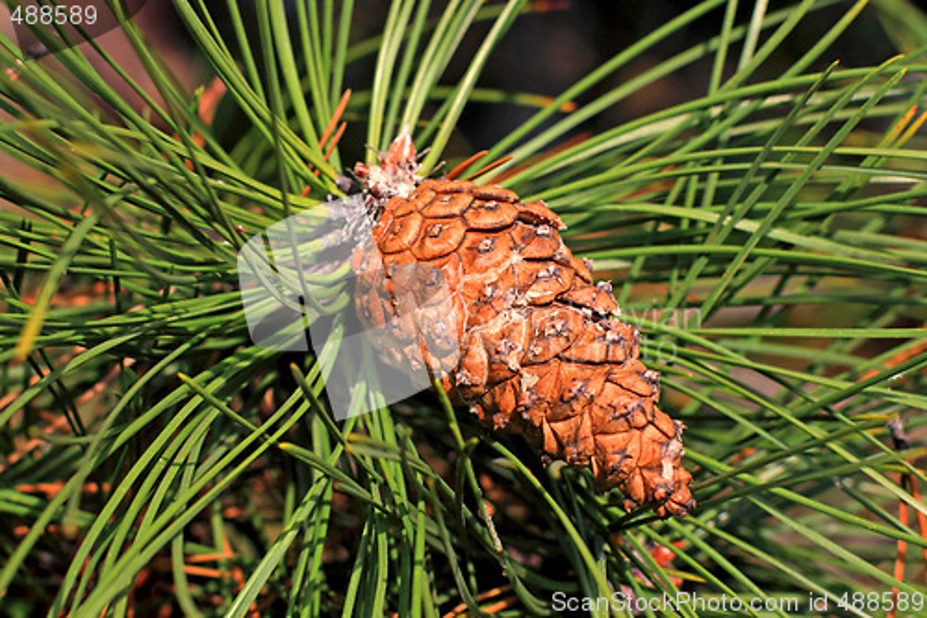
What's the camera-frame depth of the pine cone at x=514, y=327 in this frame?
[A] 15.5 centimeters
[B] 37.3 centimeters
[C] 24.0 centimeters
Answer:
[A] 15.5 centimeters
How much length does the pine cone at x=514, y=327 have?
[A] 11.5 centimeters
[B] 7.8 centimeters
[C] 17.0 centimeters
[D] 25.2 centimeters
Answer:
[B] 7.8 centimeters
